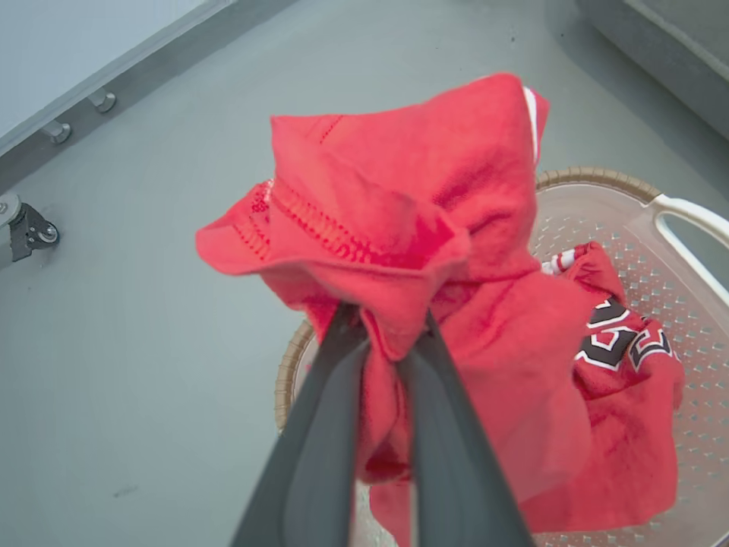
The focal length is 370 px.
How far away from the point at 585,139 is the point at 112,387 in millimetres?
631

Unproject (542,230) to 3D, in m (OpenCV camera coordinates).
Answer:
(0.145, -0.035, 0.296)

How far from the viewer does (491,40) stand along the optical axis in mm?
482

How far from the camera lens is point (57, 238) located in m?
0.520

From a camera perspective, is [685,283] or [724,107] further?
[724,107]

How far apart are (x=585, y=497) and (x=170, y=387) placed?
1.355 ft

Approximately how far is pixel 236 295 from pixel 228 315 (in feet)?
0.084

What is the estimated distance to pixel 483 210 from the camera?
91mm

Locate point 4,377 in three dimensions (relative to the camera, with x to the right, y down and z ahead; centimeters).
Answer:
(-47.5, 13.7, 47.8)

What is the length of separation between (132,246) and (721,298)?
0.608 m

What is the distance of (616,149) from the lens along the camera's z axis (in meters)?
0.406

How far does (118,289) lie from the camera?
0.482 meters

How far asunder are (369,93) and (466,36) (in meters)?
0.158

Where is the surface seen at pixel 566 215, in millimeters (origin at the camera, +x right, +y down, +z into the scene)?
(155, -45, 278)

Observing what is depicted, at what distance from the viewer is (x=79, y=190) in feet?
1.798

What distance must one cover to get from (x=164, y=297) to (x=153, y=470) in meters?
0.196

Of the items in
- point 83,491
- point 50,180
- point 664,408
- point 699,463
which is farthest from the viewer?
point 50,180

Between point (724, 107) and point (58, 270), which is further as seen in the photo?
point (58, 270)

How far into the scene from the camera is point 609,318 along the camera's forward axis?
0.852 ft

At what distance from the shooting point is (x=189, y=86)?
0.568m

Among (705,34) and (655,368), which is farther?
(705,34)

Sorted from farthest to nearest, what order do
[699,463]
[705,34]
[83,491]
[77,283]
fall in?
[77,283]
[83,491]
[705,34]
[699,463]

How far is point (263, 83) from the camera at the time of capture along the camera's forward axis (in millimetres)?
537
